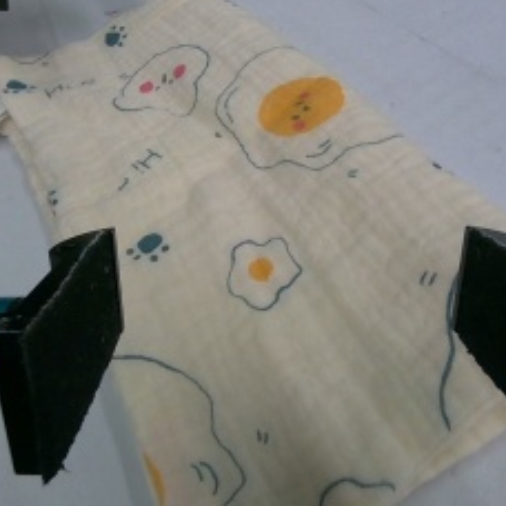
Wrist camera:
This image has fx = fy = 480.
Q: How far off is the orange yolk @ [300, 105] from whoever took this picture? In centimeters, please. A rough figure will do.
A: approximately 20cm
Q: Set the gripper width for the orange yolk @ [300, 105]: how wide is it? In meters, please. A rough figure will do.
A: approximately 0.04m
